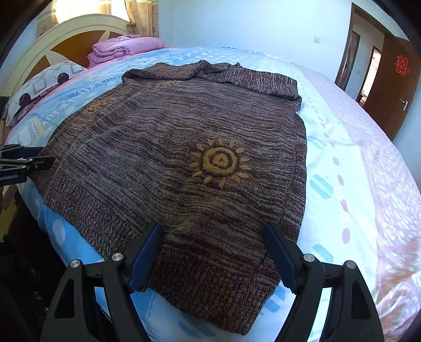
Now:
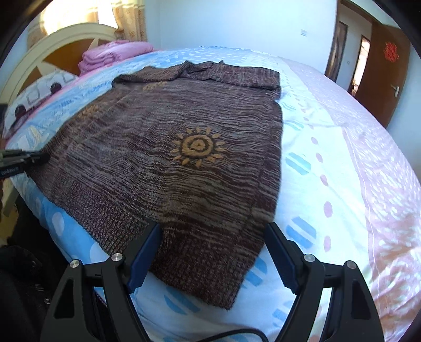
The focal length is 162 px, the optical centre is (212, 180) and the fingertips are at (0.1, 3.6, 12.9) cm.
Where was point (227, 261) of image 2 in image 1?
[247, 290]
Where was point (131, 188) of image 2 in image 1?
[142, 206]
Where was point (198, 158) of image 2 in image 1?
[222, 177]
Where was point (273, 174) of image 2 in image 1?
[299, 199]
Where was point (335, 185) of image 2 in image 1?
[353, 211]
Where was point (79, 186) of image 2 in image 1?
[81, 194]
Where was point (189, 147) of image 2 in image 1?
[211, 162]
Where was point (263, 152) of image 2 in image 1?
[289, 173]
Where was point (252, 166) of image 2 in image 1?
[278, 189]
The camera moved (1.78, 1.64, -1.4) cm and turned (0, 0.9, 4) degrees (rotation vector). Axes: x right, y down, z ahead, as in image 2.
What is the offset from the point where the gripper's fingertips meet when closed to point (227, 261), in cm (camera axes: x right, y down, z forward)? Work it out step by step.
Same point in image 1: (247, 290)
Lens distortion: too large to triangulate
Depth by eye ≈ 10.6 cm
Right of the camera ≈ 1.1 cm
Down from the camera ≈ 5.8 cm
From the fingertips = (right, down, depth) − fingertips = (1.1, 5.8, 10.6) − (0.1, 3.6, 12.9) = (1.0, 2.2, -2.3) cm
Between the fingers? maybe
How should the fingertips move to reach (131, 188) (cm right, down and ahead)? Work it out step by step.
Same point in image 1: (142, 206)
Lens distortion: small
With the camera's turn undone = (142, 206) rotated by (0, -0.9, -4) degrees = (141, 211)
Shift in y = 211 − 188 = 23 px
Pixels from centre = 211 − 180 = 31 px
Depth = (focal length × move down − pixels from centre × move ahead) ÷ shift = (162 × 1.64 − 31 × (-1.4)) ÷ 23 = (265.68 − (-43.4)) ÷ 23 = 309.08 ÷ 23 = 13.4 cm
Right of the camera ≈ -7.4 cm
Down from the camera ≈ 0.7 cm
From the fingertips = (right, down, depth) − fingertips = (-7.4, 0.7, 13.4) − (0.1, 3.6, 12.9) = (-7.5, -2.9, 0.5) cm
Between the fingers? no
